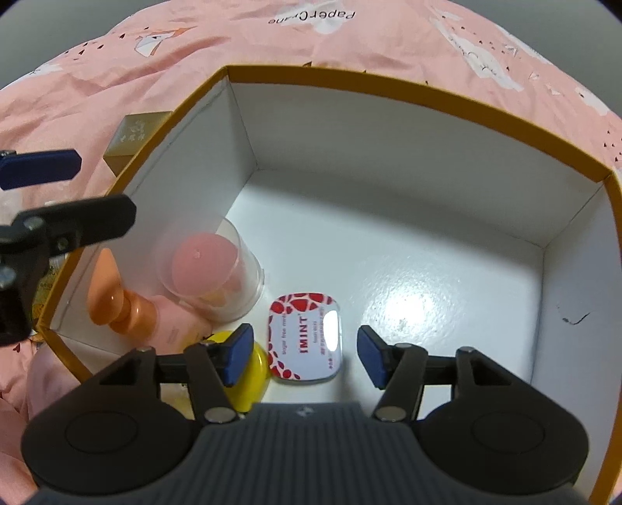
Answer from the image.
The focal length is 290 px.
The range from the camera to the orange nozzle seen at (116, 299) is 123 mm.
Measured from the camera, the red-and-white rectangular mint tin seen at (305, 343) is 166 mm away.
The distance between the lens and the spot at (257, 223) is 240 mm.
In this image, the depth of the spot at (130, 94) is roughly 272 mm.
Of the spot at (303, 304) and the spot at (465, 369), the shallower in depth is the spot at (465, 369).
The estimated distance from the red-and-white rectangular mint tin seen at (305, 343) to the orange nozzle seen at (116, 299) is 108 mm.
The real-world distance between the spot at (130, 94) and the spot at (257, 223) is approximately 257 mm.
